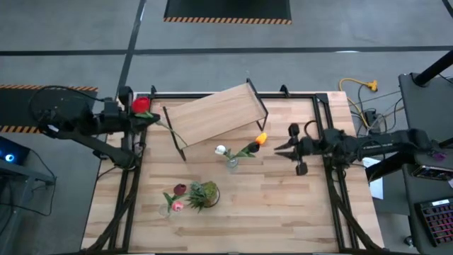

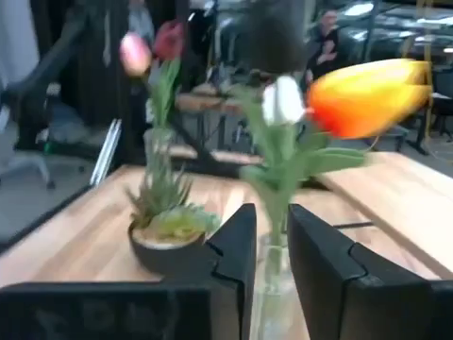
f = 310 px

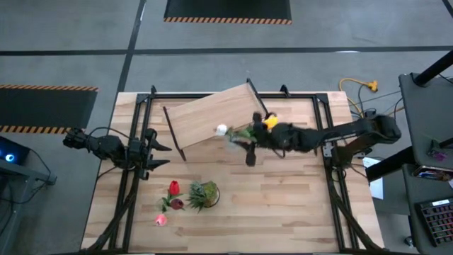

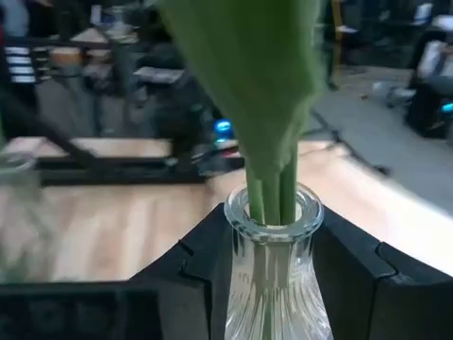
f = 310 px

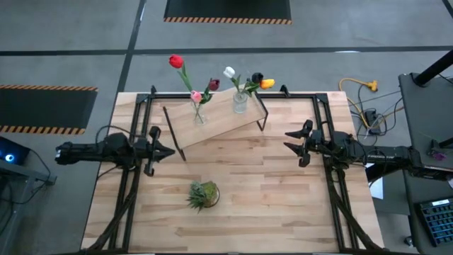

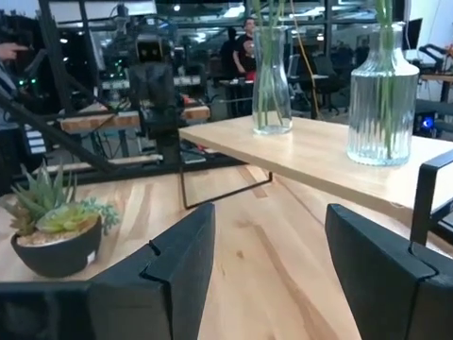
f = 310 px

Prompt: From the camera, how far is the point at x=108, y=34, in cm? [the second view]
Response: 64.8

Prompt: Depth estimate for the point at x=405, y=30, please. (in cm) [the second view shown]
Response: 405.6

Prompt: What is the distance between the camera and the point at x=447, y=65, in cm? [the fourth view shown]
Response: 317.1

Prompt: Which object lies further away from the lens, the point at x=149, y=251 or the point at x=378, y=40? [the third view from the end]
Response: point at x=378, y=40

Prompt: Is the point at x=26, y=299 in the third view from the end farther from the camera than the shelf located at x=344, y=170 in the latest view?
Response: nope

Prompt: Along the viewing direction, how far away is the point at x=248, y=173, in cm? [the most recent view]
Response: 70.9

